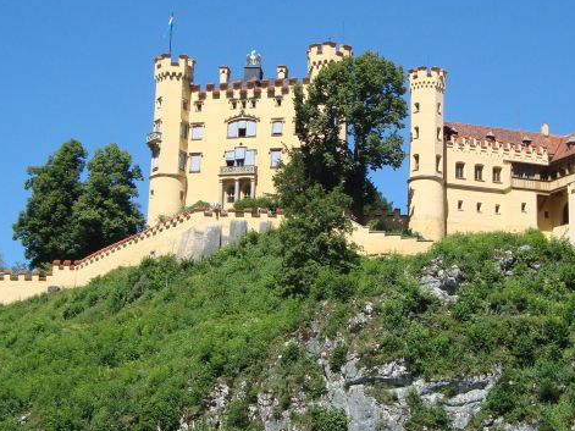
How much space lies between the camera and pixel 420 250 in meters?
67.6

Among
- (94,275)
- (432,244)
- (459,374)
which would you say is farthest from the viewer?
(94,275)

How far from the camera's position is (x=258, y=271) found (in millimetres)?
66633

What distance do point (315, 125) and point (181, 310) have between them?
52.0 ft

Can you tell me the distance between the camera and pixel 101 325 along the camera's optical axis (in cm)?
6547

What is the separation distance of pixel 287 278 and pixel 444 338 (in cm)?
1048

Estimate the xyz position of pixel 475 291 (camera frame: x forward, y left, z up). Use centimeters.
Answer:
(5467, -712, -287)

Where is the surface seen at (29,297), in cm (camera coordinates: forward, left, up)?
(7566, 1333, -423)

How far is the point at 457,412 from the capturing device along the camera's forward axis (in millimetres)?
50757

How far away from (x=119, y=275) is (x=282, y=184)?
9.40 metres

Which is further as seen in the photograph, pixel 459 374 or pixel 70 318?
pixel 70 318

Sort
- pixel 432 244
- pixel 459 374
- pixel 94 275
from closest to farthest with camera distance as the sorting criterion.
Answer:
pixel 459 374 < pixel 432 244 < pixel 94 275

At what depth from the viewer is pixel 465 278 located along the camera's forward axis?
5551 cm

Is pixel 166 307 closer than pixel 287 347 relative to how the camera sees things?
No

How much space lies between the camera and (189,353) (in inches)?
2302

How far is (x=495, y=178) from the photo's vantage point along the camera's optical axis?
257 ft

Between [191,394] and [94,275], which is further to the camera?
[94,275]

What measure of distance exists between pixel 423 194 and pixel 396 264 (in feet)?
60.5

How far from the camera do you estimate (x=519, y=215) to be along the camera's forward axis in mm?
77846

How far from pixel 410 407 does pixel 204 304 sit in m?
16.0

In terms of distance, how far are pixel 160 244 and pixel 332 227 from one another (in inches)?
564

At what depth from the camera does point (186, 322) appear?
63.0m

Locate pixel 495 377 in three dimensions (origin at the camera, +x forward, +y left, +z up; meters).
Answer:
(51.17, -7.35, -5.75)
